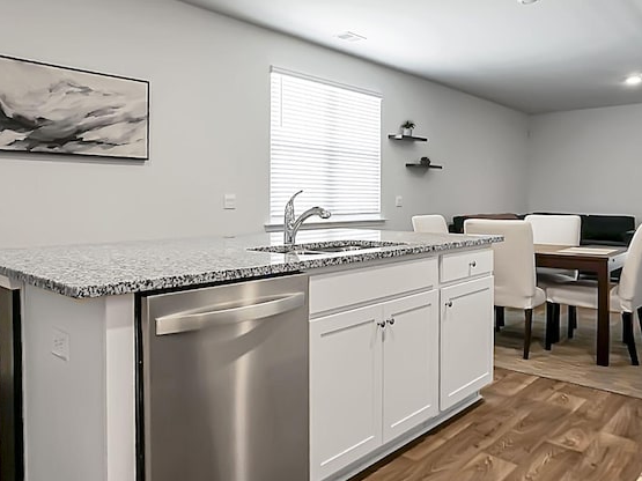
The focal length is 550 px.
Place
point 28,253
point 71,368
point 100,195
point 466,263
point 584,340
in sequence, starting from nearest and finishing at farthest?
1. point 71,368
2. point 28,253
3. point 466,263
4. point 100,195
5. point 584,340

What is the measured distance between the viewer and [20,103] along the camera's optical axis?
3.16 meters

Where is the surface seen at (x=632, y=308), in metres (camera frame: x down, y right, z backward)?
(0.44, 2.05, -3.68)

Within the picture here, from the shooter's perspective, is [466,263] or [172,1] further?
[172,1]

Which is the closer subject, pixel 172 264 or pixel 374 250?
pixel 172 264

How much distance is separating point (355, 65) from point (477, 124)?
2839 mm

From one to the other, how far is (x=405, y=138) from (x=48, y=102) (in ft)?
12.7

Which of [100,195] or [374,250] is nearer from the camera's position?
[374,250]

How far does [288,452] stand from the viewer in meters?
1.77

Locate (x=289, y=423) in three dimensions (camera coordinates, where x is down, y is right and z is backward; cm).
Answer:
(59, -10, -177)

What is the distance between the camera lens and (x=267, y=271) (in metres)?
1.65

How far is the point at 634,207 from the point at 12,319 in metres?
8.78

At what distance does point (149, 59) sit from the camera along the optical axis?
379 cm

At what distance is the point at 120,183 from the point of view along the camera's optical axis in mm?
3682

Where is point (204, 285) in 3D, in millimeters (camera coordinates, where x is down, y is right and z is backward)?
(119, -312, -1475)

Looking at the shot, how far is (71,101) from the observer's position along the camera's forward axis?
11.1 feet

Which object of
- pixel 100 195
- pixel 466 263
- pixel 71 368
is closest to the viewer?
pixel 71 368

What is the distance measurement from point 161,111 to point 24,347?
254 cm

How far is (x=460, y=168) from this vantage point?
24.2ft

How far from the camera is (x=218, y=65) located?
424 centimetres

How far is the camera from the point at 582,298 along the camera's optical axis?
3833 millimetres

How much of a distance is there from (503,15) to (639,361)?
2681 millimetres

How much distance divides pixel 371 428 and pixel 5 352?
4.34 feet
